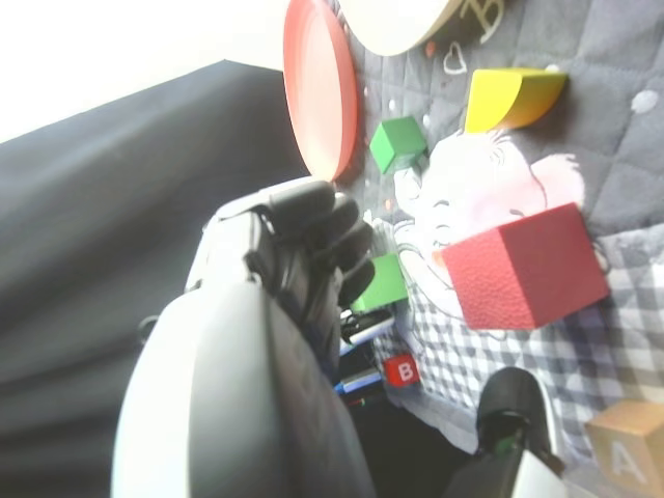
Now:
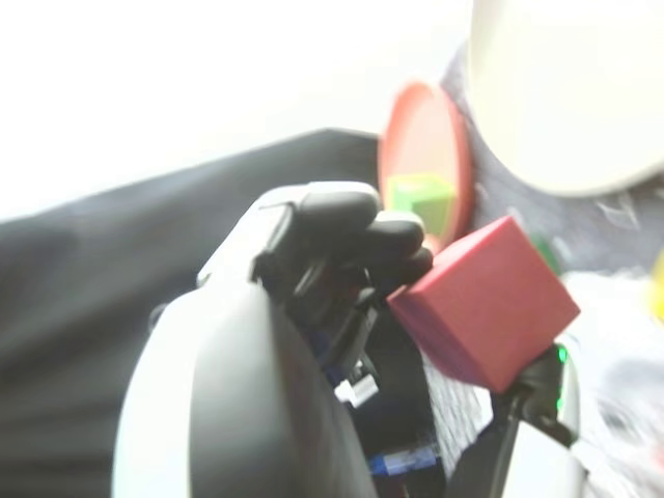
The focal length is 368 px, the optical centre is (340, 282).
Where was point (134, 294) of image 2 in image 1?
[37, 271]
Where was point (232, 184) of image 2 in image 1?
[124, 158]
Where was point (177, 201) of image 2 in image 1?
[72, 179]
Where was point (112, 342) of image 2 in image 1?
[19, 322]
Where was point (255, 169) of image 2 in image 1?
[145, 143]
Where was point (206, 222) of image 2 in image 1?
[103, 196]
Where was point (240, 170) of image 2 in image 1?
[130, 145]
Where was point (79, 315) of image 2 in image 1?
out of view
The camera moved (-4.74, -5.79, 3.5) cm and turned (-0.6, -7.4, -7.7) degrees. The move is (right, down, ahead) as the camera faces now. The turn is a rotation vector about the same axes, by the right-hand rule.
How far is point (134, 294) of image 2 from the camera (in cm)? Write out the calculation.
Match in image 1: (37, 271)
Lens distortion: too large to triangulate
Depth by eye ≈ 31.1 cm
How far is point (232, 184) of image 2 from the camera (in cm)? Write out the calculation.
Match in image 1: (124, 158)
Lens distortion: too large to triangulate
Depth by eye ≈ 31.4 cm
